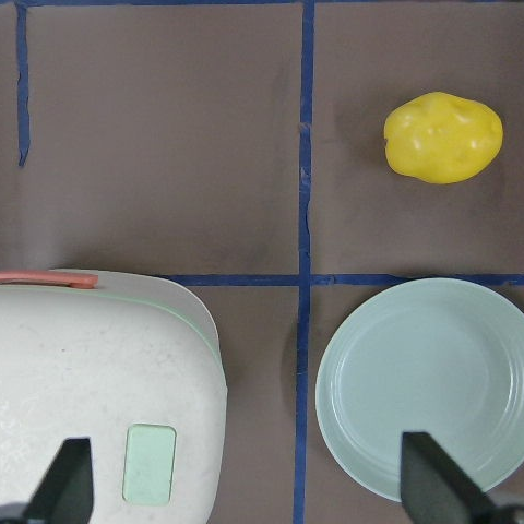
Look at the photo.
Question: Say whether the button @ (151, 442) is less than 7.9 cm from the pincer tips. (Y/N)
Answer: N

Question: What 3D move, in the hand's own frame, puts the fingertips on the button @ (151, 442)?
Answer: 4.1 cm left, then 4.8 cm down, then 10.6 cm forward

